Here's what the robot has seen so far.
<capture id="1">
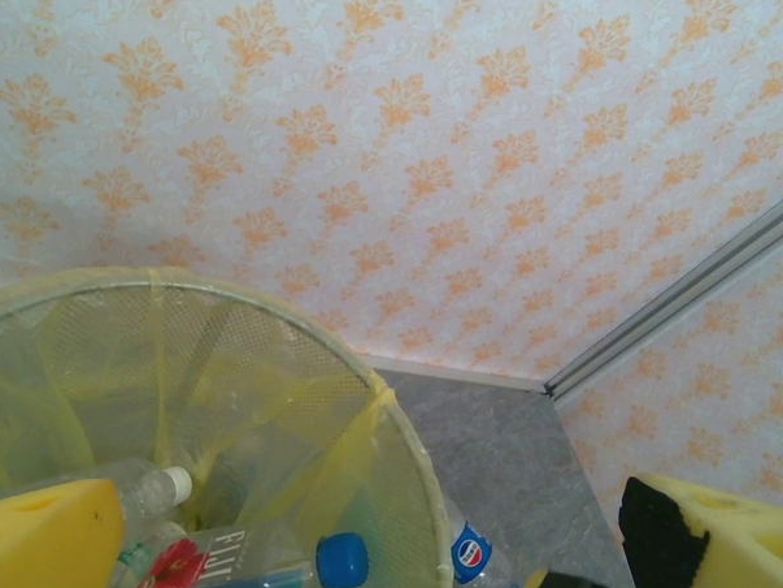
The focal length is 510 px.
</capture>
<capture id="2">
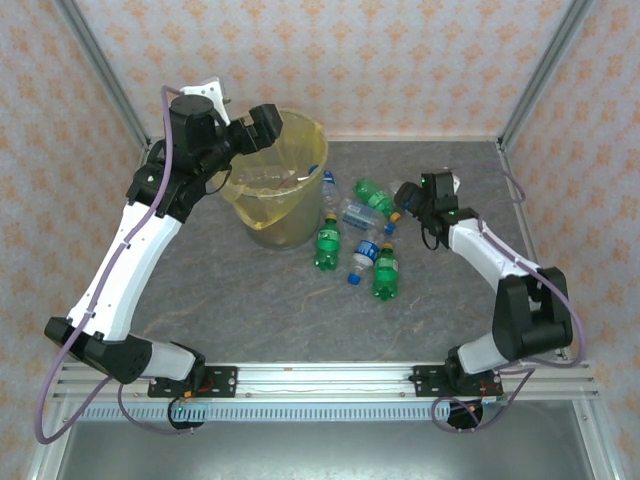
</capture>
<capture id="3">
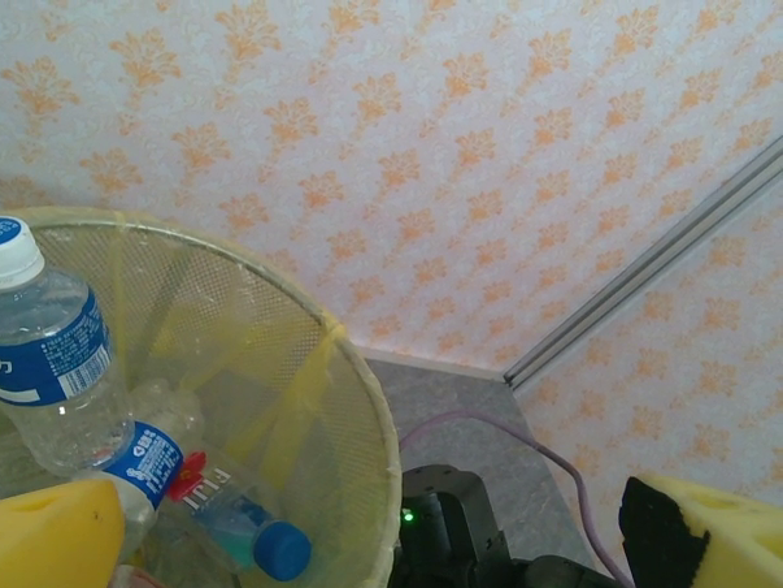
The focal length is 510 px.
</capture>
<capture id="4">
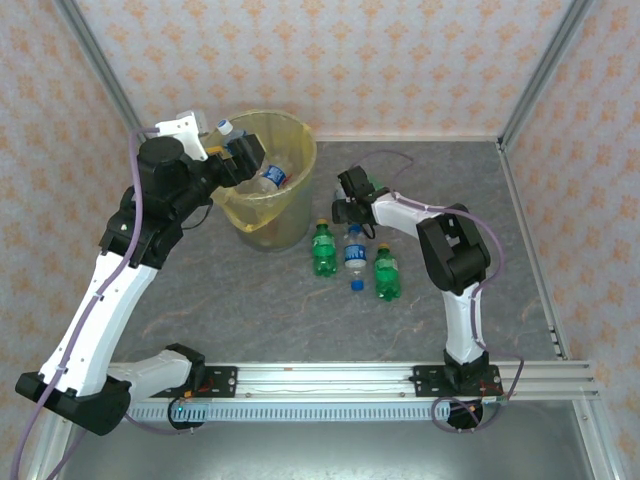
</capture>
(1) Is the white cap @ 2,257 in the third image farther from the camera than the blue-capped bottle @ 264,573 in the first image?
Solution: no
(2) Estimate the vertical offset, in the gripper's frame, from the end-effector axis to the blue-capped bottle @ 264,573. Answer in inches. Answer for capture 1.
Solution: down by 7.6 in
